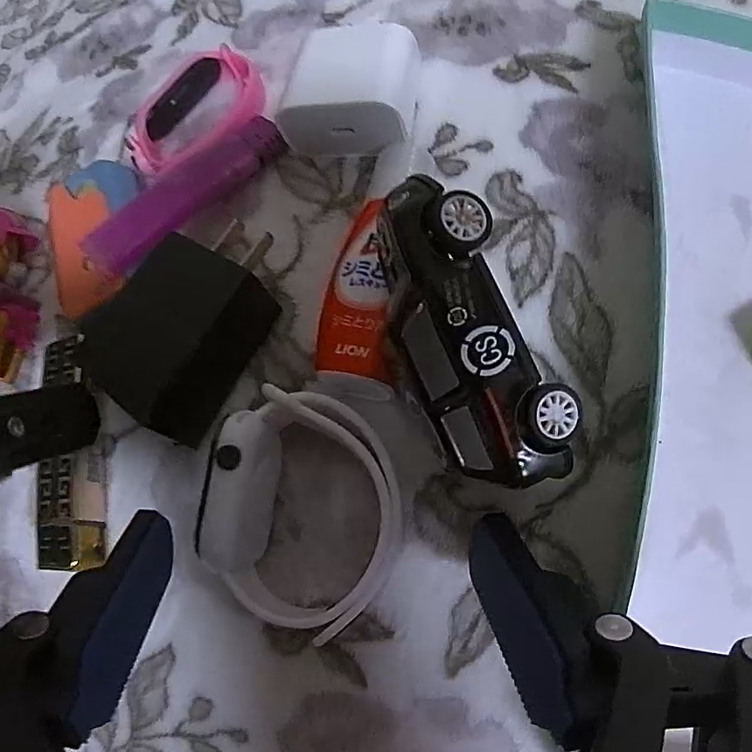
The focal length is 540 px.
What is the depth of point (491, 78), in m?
0.163
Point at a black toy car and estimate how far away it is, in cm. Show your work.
Location: (503, 424)
Edge pixels: (402, 366), (511, 315)
Size in pixels = sqrt((511 - 402)**2 + (366 - 315)**2) = 120 px
True size ~ 2.5 cm
Depth = focal length * true size / size in pixels = 540 * 2.5 / 120 = 11.2 cm
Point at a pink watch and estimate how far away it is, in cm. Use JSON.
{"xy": [216, 93], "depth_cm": 20.5}
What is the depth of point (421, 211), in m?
0.106
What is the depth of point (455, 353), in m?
0.104
